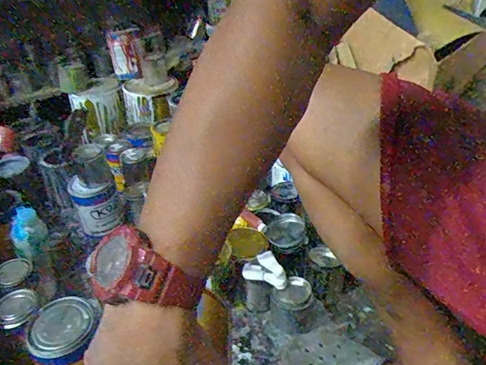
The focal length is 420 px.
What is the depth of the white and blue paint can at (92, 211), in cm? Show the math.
Edge pixels: (76, 175), (101, 237)
Real size ≈ 15.3 cm
Size in the image = √((101 − 76)² + (237 − 175)²) = 67 px
Depth = focal length × real size / size in the image = 420 × 15.3 / 67 = 95.9 cm
